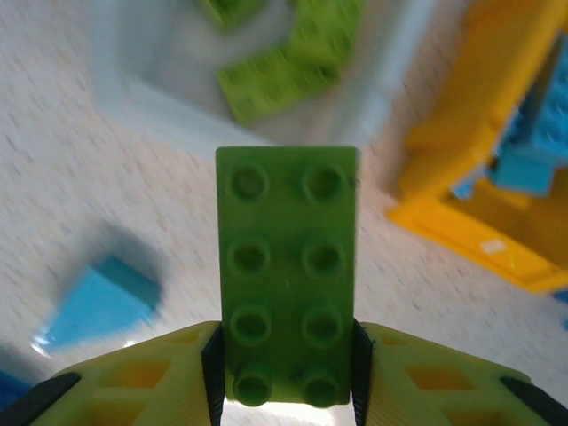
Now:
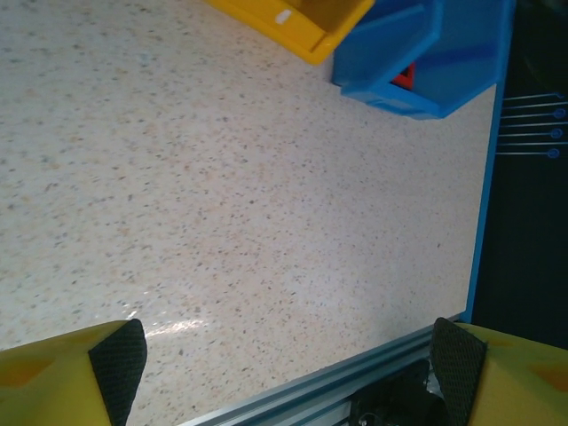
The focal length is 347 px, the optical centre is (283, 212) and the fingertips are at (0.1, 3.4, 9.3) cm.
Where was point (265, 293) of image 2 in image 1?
out of view
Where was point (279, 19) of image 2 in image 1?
[487, 249]
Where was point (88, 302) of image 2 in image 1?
out of view
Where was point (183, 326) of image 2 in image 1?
out of view
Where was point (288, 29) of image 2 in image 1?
[499, 259]
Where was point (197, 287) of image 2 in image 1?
out of view
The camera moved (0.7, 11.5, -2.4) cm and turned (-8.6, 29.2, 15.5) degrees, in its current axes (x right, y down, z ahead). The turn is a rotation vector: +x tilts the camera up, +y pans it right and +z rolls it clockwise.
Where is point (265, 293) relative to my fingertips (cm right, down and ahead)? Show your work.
Same point in image 1: out of view, so can't triangulate
Depth ≈ 33.0 cm
Right of the camera = (x − centre x) × depth ÷ focal length = (265 − 283) × 33.0 ÷ 347 = -1.7 cm
Down from the camera = (y − centre y) × depth ÷ focal length = (293 − 212) × 33.0 ÷ 347 = 7.7 cm
Offset = (right, down, depth) − fingertips = (-1.7, 7.7, 33.0) − (0.1, 3.4, 9.3) = (-1.8, 4.3, 23.7) cm
Would closing now pinch that exact spot? no
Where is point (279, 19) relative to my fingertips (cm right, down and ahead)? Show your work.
Same point in image 1: (487, 249)
Lens distortion: small
With the camera's turn undone = (487, 249) rotated by (8.6, -29.2, -15.5) degrees = (288, 169)
Parallax in y = 169 − 19 = 150 px
Pixels from centre = 169 − 212 = -43 px
Depth = (focal length × move down − pixels from centre × move ahead) ÷ parallax = (347 × 11.5 − (-43) × (-2.4)) ÷ 150 = (3990.5 − 103.2) ÷ 150 = 3887.3 ÷ 150 = 25.9 cm
Right of the camera = (x − centre x) × depth ÷ focal length = (279 − 283) × 25.9 ÷ 347 = -0.3 cm
Down from the camera = (y − centre y) × depth ÷ focal length = (19 − 212) × 25.9 ÷ 347 = -14.4 cm
Offset = (right, down, depth) − fingertips = (-0.3, -14.4, 25.9) − (0.1, 3.4, 9.3) = (-0.4, -17.8, 16.6) cm
Would closing now pinch that exact spot? no
